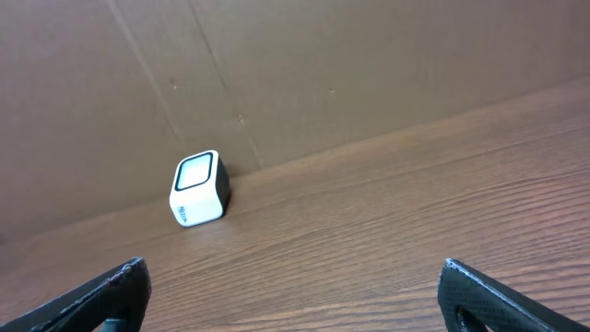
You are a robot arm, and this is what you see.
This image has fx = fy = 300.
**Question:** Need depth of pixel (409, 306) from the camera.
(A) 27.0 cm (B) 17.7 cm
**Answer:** A

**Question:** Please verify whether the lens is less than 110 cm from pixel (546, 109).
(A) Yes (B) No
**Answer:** A

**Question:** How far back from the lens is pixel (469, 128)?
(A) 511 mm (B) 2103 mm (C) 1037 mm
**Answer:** A

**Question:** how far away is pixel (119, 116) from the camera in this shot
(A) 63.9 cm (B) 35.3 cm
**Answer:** A

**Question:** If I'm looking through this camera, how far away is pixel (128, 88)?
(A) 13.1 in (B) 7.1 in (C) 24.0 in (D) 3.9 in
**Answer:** C

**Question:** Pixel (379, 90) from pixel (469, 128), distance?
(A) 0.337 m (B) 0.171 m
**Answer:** B

